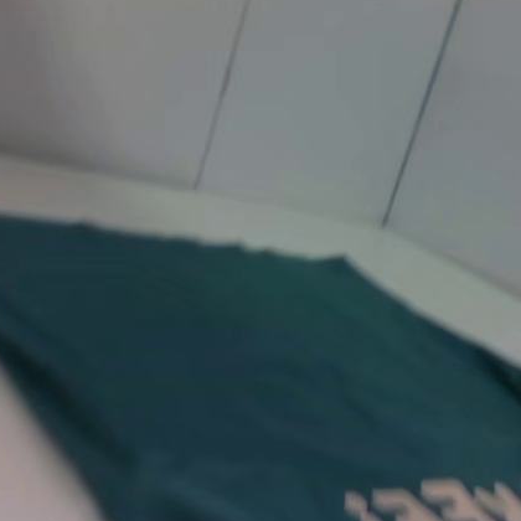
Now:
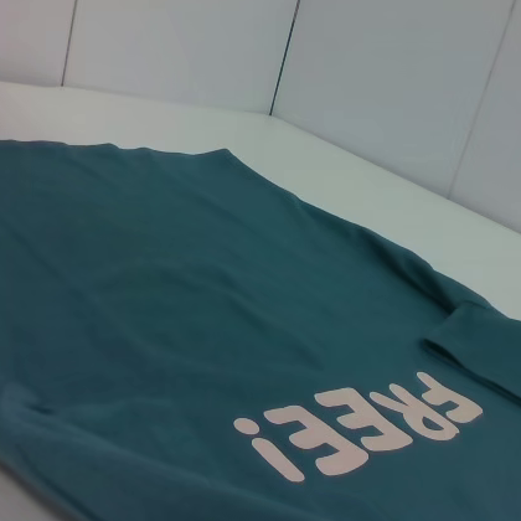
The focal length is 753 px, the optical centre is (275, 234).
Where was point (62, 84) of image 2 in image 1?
[198, 187]
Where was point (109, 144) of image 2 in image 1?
[239, 243]
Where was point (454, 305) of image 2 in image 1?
out of view
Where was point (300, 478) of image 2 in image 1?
out of view
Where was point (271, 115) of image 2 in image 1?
[385, 226]
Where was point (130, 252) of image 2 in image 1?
[255, 337]
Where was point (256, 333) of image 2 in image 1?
[367, 421]
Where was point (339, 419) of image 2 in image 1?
[443, 507]
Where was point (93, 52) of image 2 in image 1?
[228, 160]
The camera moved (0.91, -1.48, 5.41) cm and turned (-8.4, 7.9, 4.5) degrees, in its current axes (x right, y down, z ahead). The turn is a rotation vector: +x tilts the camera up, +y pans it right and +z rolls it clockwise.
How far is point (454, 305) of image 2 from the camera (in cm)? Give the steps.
Same point in image 1: out of view, so can't triangulate
Depth ≈ 60.6 cm
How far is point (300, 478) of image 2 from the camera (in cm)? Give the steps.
Same point in image 1: out of view, so can't triangulate
Depth ≈ 35.3 cm
